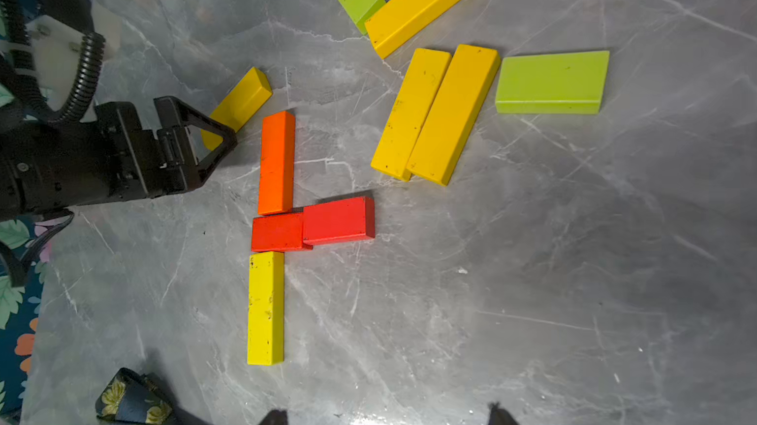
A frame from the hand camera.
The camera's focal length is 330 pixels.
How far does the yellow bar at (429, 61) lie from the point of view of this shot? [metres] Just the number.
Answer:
0.242
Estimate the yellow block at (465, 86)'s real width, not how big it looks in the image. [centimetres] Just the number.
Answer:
3.1
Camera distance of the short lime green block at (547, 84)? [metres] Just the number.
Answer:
0.204
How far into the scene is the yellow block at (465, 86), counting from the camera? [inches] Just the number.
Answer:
8.9
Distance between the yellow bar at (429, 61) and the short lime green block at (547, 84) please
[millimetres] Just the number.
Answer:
83
